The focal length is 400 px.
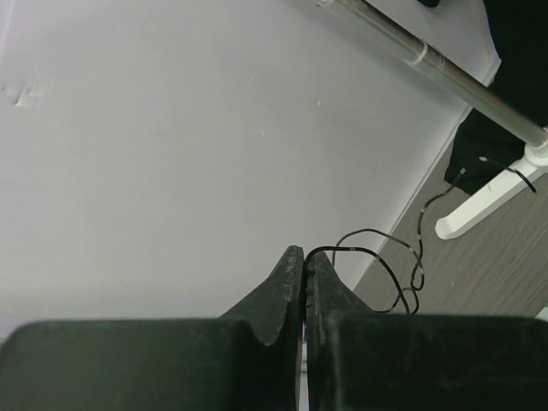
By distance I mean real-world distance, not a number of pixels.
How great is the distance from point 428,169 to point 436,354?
0.669 metres

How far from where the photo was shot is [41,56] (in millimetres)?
437

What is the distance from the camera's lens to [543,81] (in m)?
0.459

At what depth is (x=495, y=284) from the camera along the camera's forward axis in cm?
49.0

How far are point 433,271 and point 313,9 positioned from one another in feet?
1.334

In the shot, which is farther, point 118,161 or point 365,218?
point 365,218

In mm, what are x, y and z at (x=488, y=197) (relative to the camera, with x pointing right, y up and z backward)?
(291, 11, -509)

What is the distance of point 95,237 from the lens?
0.556 meters

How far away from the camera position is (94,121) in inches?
19.03

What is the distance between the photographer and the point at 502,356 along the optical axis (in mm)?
31

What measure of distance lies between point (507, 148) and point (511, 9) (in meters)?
0.175

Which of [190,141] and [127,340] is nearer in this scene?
[127,340]

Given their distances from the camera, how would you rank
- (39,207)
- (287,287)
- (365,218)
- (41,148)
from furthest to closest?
1. (365,218)
2. (39,207)
3. (41,148)
4. (287,287)

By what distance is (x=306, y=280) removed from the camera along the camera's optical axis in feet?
0.354

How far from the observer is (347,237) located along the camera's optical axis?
0.682 m

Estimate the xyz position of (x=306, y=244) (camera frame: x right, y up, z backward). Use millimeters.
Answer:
(57, -66, -667)

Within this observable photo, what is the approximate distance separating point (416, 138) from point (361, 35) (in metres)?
0.194

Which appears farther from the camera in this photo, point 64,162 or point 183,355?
point 64,162

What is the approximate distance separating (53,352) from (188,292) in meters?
0.637

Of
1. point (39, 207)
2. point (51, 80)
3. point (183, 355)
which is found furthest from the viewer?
point (39, 207)

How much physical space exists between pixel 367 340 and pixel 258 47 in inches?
19.76

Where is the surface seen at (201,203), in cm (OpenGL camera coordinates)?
(-10.1, 0.3, -57.5)

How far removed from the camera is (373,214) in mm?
672
